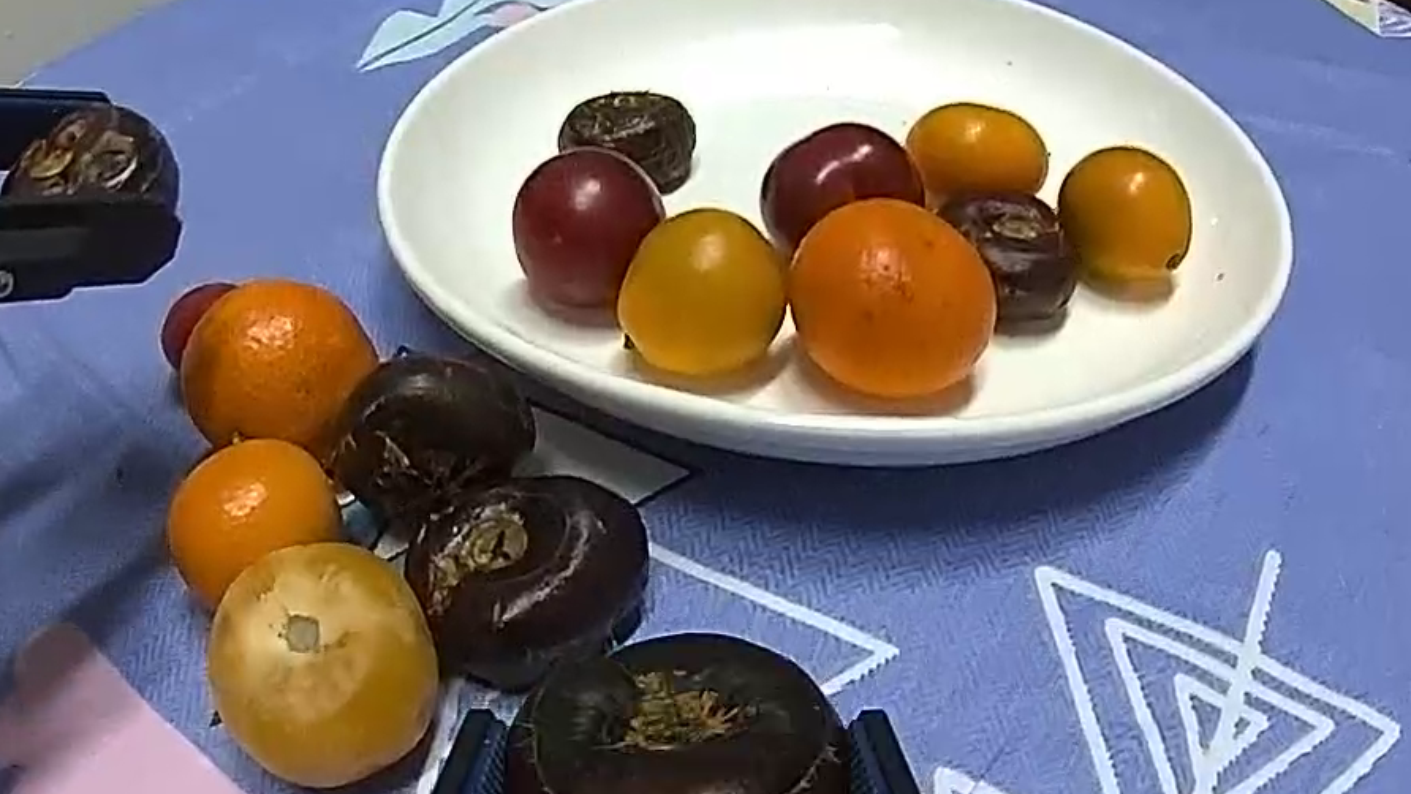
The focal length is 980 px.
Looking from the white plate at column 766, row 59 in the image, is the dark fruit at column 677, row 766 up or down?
Down.

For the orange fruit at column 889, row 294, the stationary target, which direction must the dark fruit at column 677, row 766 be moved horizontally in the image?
Right.

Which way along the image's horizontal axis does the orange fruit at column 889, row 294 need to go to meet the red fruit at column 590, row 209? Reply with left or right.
Left.

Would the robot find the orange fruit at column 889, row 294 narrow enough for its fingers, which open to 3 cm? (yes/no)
No.

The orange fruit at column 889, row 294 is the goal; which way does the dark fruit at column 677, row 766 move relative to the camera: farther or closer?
Farther.

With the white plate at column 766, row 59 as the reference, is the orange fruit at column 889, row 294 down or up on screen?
Down.

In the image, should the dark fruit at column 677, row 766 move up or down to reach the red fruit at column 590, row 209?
Up.

